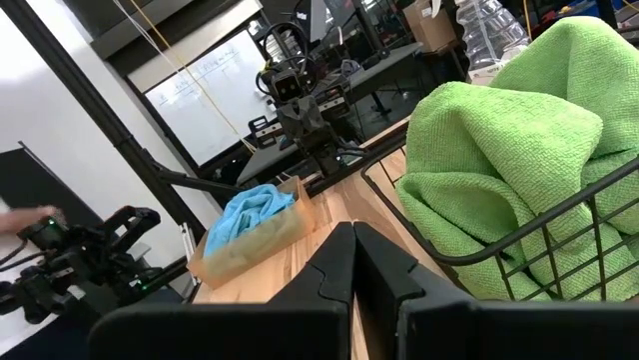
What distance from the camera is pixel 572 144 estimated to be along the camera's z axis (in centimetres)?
19.2

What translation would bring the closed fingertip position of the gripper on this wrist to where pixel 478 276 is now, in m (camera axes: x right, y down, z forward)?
(0.098, 0.049, 0.122)

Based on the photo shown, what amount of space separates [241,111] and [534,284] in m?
3.41

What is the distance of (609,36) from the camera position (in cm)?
24.2

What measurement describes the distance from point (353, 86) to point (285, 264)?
2.350ft

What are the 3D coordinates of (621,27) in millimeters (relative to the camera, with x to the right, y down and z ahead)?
(2598, -1359, 2850)

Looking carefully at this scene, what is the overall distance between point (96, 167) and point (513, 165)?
3423 millimetres

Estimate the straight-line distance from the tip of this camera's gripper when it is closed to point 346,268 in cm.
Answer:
3.7

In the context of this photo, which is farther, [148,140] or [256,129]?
[148,140]

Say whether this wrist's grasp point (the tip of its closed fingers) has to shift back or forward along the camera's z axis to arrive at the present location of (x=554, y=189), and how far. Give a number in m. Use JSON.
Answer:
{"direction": "forward", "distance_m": 0.077}

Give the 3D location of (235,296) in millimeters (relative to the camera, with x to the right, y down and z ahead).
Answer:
(-156, 196, 554)

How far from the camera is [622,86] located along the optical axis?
0.751 ft

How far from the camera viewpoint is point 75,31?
10.316 feet

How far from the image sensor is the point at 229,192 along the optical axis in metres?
0.78

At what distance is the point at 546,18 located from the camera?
11.215 ft

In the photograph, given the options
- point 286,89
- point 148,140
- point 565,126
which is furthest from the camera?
point 148,140

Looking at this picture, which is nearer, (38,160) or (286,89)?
(286,89)

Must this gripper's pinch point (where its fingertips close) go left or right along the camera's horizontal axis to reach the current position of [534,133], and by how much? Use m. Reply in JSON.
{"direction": "right", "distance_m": 0.118}

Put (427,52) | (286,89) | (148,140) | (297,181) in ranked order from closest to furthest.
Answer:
(286,89), (297,181), (427,52), (148,140)

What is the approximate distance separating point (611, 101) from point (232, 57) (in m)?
3.44

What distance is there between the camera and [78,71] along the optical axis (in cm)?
65.9

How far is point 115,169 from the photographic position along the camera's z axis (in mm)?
2984

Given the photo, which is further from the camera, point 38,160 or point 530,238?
point 38,160

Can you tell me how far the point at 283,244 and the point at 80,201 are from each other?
109.73 inches

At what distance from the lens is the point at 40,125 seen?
2595mm

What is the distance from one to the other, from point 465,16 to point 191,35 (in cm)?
362.8

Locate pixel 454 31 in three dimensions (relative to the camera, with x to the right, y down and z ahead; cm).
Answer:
(88.9, -104.1, 224.0)
